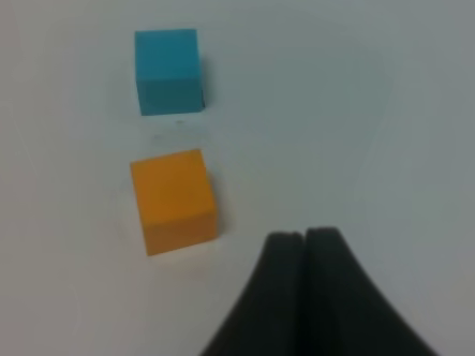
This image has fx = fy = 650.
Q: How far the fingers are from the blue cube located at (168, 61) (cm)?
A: About 31.0 cm straight-line.
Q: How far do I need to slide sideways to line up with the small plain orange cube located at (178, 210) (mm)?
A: Close to 49 mm to the left.
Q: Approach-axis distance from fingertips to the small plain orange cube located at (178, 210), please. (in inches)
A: The small plain orange cube located at (178, 210): 8.0 in.
